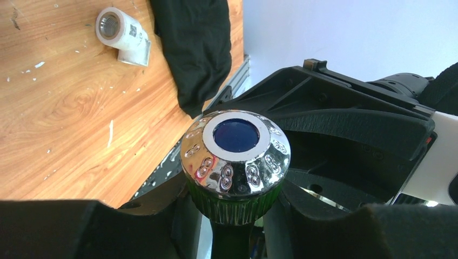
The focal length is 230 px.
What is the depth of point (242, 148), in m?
0.072
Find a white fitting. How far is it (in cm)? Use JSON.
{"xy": [120, 32], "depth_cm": 23.0}
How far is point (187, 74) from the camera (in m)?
0.400
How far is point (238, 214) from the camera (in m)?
0.075
